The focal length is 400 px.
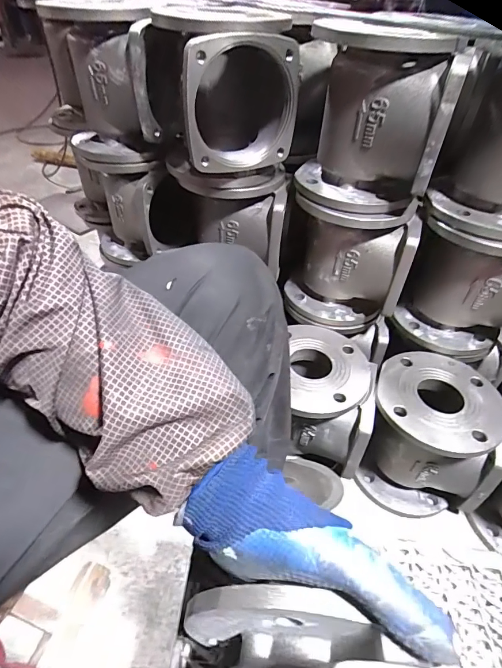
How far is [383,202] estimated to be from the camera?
53.7 centimetres

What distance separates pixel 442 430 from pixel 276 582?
38.3cm

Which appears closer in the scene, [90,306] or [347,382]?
[90,306]

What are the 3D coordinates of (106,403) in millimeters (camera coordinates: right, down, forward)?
(-80, 38, 219)

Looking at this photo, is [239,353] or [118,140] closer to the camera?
[239,353]

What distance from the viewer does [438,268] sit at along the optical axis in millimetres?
632

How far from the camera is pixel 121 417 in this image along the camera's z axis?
0.220 metres

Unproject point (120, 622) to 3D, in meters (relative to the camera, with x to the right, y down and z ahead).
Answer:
(-0.171, 0.379, 0.520)

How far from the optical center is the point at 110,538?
60.0 cm

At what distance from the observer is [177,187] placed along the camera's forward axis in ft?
1.992

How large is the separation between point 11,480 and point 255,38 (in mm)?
503

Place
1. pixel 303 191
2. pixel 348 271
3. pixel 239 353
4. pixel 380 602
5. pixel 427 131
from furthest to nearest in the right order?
pixel 348 271 > pixel 303 191 > pixel 427 131 > pixel 239 353 > pixel 380 602

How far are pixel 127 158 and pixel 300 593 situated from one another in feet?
2.060

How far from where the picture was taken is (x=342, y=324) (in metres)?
0.661

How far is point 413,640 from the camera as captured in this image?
0.650ft

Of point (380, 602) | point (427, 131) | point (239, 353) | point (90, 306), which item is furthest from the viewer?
point (427, 131)

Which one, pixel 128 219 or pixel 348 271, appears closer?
pixel 348 271

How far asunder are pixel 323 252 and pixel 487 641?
0.501 metres

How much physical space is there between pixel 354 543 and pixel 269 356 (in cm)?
14.4

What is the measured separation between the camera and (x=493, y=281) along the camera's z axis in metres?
0.548

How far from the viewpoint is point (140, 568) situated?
56.6 cm

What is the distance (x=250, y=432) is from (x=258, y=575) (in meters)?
0.081

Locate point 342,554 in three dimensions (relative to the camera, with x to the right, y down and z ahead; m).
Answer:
(0.049, 0.117, 0.211)
